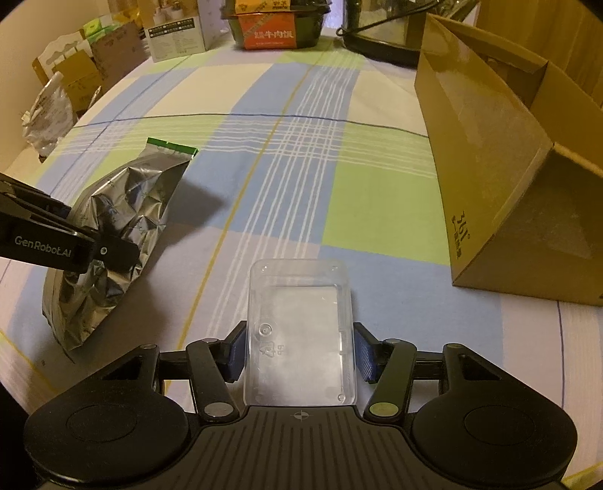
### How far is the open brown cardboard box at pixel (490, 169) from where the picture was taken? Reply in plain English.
134 millimetres, roughly.

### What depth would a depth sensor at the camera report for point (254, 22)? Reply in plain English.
Close to 363 millimetres.

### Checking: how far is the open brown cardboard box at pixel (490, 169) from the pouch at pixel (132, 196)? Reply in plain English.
Approximately 229 millimetres.

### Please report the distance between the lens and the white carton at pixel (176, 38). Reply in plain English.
The camera is 410 millimetres from the white carton at pixel (176, 38).

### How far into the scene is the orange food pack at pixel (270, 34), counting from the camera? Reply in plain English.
Roughly 392 millimetres.

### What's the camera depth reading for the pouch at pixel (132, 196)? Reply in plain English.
The depth is 163 millimetres.

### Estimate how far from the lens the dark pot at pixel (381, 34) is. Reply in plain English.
347 millimetres from the camera.

